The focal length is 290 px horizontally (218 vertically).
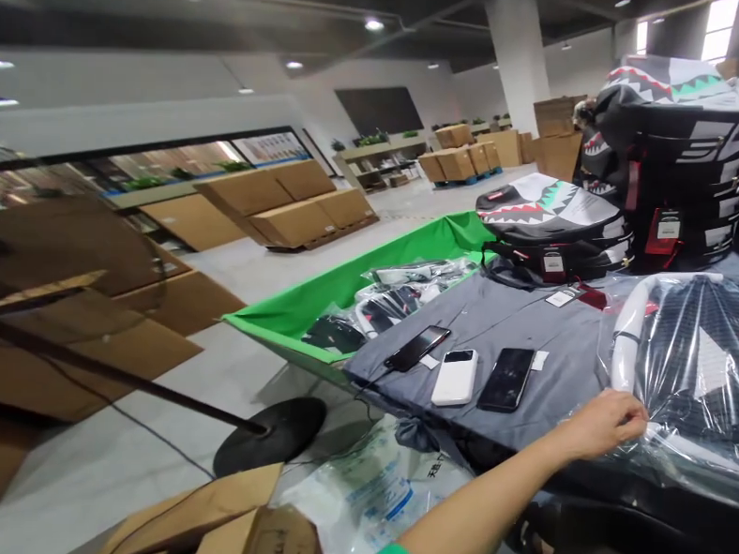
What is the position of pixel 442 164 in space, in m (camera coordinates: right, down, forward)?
(1.329, -2.938, 6.059)

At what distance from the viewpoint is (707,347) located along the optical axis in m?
0.290

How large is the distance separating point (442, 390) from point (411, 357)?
165 mm

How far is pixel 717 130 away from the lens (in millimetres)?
388

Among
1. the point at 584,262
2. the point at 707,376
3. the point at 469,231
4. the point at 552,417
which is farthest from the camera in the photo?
the point at 469,231

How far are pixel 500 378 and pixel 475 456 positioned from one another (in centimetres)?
24.0

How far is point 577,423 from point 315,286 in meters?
1.990

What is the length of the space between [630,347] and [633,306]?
0.121 meters

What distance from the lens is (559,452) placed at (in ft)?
0.781

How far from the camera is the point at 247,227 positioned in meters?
6.051

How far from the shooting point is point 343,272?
7.511 ft

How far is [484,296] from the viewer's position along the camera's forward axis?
2.651 ft

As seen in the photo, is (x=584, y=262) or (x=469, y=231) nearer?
(x=584, y=262)

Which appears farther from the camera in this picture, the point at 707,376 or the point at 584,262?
the point at 584,262

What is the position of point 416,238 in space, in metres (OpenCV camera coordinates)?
(0.344, -0.415, 2.519)

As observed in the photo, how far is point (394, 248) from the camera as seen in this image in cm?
242.2

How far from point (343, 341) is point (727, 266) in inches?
66.21

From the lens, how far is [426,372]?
0.641 metres

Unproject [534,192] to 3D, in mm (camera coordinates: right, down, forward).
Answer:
(505, -389, 898)

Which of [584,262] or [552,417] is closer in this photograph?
[552,417]

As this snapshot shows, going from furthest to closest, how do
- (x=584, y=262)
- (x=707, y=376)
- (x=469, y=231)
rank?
(x=469, y=231)
(x=584, y=262)
(x=707, y=376)

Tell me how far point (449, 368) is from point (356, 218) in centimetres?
485.7

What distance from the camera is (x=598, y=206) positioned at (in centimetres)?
69.6
